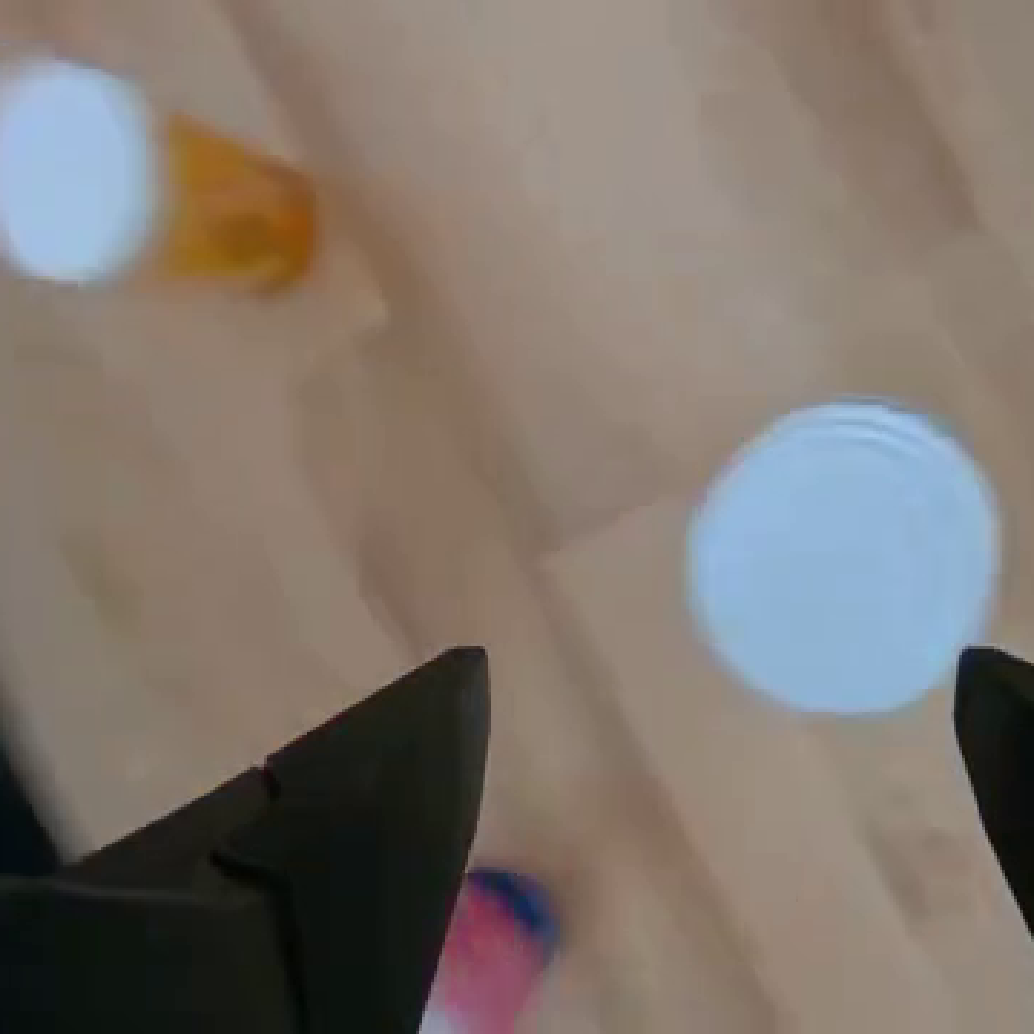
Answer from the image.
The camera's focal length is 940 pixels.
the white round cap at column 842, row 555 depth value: 5.2 inches.
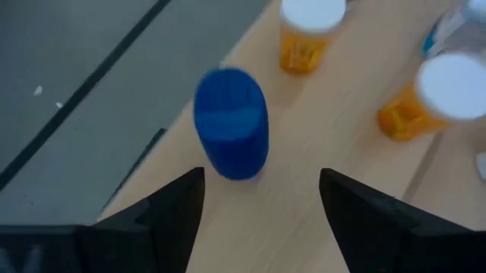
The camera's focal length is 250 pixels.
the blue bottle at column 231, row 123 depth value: 4.8 inches.
